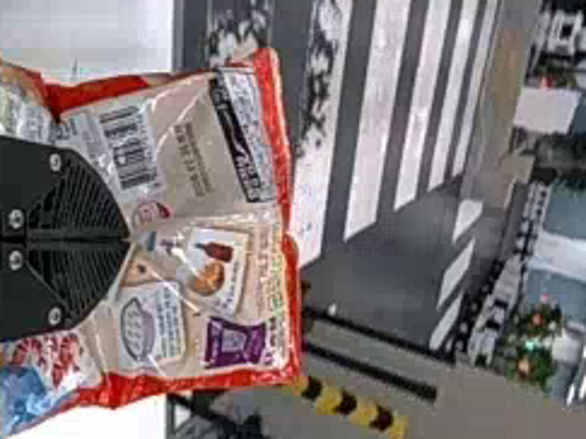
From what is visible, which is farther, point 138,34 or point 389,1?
point 389,1

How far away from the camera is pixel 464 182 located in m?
6.447

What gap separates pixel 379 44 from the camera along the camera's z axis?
3.102 metres

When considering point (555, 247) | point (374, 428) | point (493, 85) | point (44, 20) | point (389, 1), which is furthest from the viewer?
point (555, 247)

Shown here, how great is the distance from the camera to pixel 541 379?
9.793 metres

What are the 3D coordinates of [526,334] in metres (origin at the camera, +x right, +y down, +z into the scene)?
(4.390, 2.162, 9.805)

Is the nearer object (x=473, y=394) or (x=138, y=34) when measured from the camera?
(x=138, y=34)

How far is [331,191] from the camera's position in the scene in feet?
9.856

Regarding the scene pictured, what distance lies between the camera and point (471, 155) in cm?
627.4

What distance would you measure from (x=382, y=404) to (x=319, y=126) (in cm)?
141.8

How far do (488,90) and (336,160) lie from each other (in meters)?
3.898

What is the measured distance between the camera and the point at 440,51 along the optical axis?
13.743ft

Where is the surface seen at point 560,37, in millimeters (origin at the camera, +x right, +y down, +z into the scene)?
(3985, -2713, 7928)

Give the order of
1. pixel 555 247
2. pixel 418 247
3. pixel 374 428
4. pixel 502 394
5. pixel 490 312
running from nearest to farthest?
pixel 374 428, pixel 502 394, pixel 418 247, pixel 490 312, pixel 555 247

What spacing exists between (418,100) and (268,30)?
2.190 metres

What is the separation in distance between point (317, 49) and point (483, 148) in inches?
178.05

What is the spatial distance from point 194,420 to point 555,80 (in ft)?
26.657

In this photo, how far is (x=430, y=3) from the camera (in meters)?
3.685

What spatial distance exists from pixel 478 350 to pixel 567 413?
6.771 metres

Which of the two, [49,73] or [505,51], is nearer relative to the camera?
[49,73]

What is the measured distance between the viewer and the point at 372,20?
293.2 centimetres

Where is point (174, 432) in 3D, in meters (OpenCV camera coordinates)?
(-0.501, 0.907, 2.169)

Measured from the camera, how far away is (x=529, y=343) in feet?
32.061
